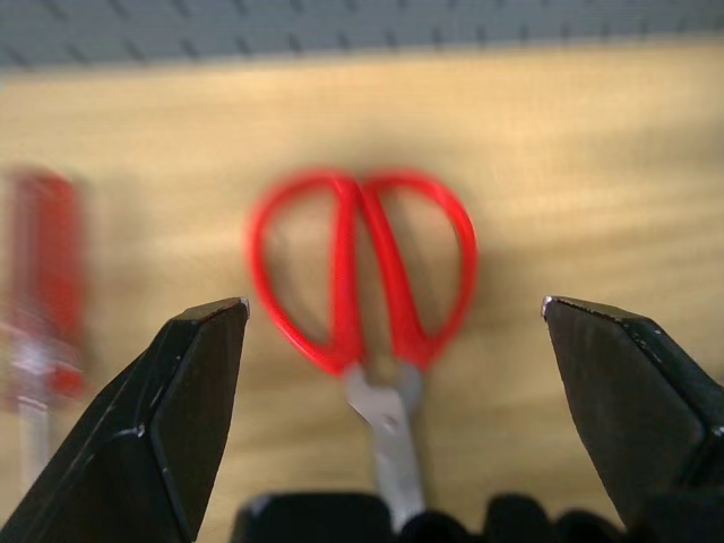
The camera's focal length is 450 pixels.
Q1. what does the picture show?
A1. A wrist camera view of a gripper over a light wood-look surface with red-handled scissors on it and a blurry red-handled tool off to the left.

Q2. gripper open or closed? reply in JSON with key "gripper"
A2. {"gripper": "open"}

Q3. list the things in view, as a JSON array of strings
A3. ["scissors", "blurry tool with a red handle and metal shaft", "wood-look surface", "grey surface with dark slots", "black gripper fingers"]

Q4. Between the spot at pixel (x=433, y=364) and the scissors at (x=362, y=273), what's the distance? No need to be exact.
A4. approximately 42mm

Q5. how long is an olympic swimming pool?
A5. An Olympic swimming pool is 50 metres long.

